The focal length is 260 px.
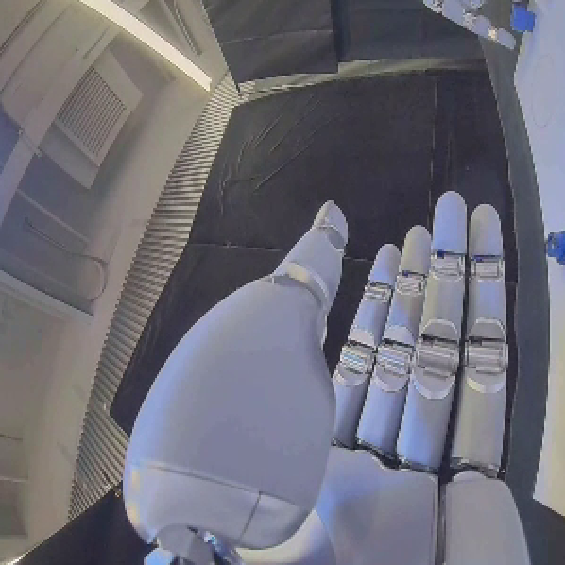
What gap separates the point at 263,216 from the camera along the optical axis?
0.996 m

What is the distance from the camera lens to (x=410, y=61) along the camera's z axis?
91.6cm

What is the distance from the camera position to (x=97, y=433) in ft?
3.572

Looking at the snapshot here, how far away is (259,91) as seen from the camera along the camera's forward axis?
1.388 meters

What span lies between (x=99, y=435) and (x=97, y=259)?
94.5cm

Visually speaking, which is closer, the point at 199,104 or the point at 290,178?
the point at 290,178

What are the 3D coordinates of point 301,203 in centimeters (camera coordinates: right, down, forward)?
(6.7, -23.3, 92.1)

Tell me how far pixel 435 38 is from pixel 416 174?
0.737m

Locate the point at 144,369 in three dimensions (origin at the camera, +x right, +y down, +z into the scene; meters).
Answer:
(-0.607, 0.296, 1.015)

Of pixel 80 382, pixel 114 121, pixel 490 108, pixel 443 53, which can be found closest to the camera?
pixel 490 108

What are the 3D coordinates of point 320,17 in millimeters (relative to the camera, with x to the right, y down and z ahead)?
(154, -983, 954)

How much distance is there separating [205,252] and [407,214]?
0.816 m

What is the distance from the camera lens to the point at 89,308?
146.4cm

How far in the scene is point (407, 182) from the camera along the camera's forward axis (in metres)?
0.724

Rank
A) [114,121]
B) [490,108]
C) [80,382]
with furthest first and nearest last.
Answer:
[114,121]
[80,382]
[490,108]

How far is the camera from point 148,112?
6.123 feet

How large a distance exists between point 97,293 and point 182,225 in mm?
790

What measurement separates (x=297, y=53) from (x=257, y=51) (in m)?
0.218

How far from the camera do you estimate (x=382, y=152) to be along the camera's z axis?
81.0 centimetres

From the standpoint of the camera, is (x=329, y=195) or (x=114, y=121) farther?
(x=114, y=121)

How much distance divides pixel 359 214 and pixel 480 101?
23.08 inches

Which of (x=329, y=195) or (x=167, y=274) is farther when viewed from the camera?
(x=167, y=274)

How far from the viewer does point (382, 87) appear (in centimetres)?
92.2
